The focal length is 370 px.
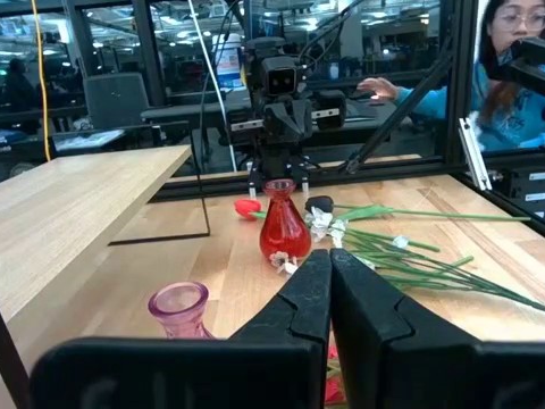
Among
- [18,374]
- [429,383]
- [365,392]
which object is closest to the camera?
[429,383]

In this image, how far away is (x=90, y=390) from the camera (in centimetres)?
3.8

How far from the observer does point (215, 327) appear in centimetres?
38.1

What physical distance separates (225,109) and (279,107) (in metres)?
0.545

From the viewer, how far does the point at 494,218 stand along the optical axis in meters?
0.533

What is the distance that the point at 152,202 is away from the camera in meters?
0.777

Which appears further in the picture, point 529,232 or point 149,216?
point 149,216

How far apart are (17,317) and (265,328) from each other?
172 mm

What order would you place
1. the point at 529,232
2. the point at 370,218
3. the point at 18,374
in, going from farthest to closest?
1. the point at 370,218
2. the point at 529,232
3. the point at 18,374

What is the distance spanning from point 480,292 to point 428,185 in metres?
0.355

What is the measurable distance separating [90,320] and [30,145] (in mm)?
1922

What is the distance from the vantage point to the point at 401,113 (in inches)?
27.72

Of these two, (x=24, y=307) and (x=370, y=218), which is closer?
(x=24, y=307)

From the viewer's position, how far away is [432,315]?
0.216 feet

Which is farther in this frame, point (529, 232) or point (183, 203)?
point (183, 203)

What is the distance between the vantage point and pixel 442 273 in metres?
0.418

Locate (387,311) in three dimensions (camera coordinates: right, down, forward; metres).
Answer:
(0.022, 0.020, 0.068)

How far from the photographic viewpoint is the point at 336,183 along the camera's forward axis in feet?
2.488

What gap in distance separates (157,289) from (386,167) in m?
0.527

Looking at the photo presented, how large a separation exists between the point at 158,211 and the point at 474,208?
1.851 ft

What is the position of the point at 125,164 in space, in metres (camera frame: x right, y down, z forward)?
(-0.181, -0.050, 0.461)

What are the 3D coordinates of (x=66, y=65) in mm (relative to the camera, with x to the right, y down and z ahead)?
(-1826, -1236, 3325)

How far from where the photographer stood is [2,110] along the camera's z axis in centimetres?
336.3
